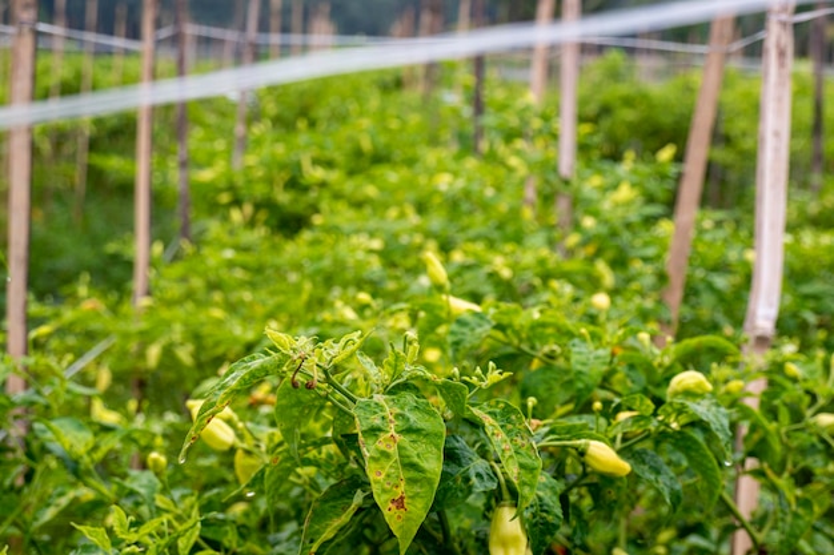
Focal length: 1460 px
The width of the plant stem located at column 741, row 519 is 0.7cm.
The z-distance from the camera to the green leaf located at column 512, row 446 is 97.5cm.
